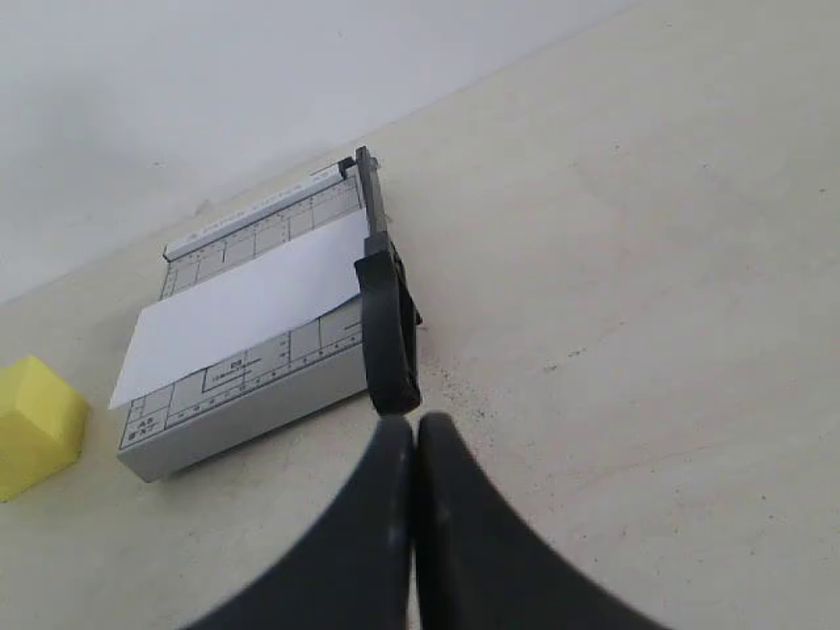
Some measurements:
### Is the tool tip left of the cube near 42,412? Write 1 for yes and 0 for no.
0

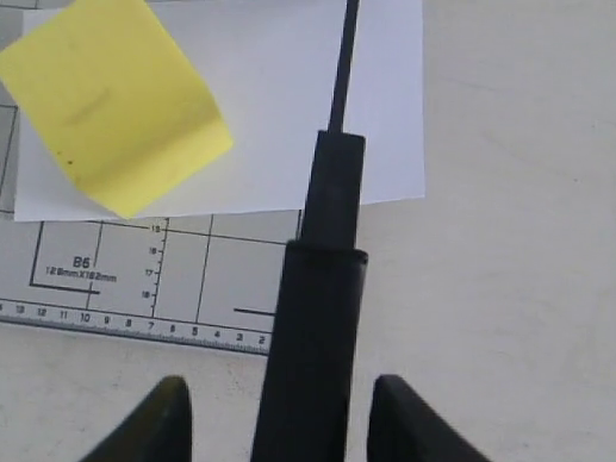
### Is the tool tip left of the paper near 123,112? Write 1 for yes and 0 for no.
0

